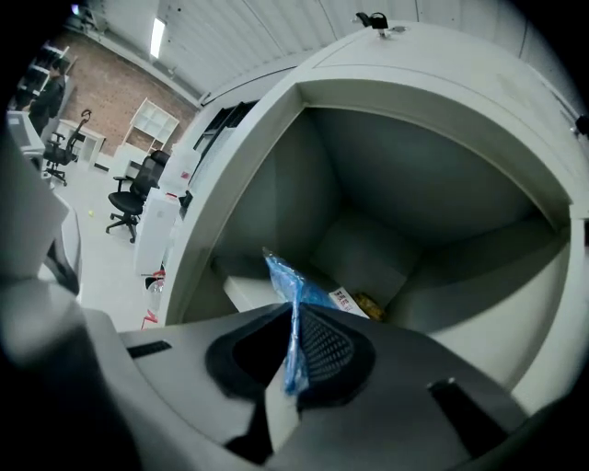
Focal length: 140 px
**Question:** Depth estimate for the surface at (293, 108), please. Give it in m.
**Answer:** 0.105 m

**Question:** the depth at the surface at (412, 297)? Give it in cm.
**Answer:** 24.4 cm

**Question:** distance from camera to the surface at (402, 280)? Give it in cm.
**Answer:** 34.6 cm

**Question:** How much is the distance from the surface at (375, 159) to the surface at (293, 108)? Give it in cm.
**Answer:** 11.7 cm

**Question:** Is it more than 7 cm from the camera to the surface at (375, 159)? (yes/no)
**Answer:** yes

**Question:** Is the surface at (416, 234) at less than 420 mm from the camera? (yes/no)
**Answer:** yes

